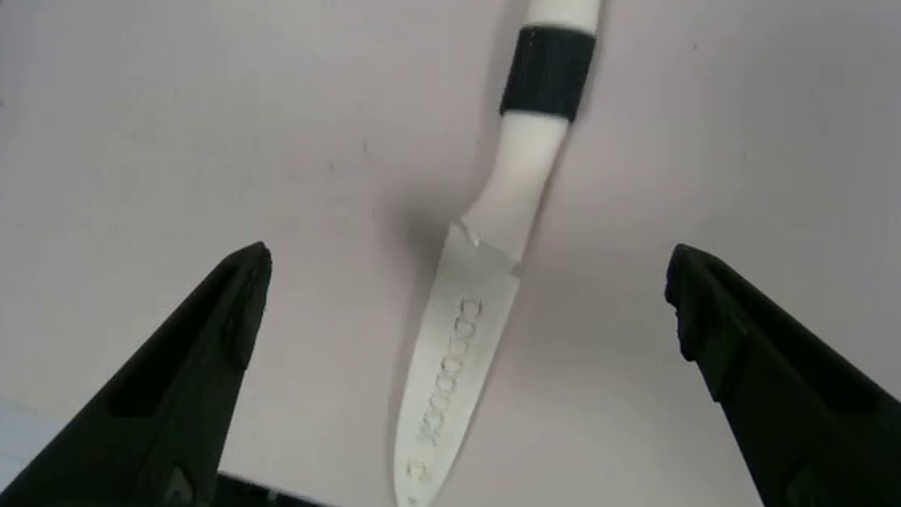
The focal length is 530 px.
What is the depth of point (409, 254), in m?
0.184
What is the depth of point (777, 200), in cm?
16.7
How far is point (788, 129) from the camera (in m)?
0.162
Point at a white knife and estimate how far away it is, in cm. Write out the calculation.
Position in the image: (487, 239)
Opposite edges: (446, 236), (519, 260)
Size in the image = sqrt((519 - 446)^2 + (260 - 236)^2) = 77 px
Real size: about 2.5 cm
Depth = focal length * real size / size in the image = 530 * 2.5 / 77 = 17.2 cm
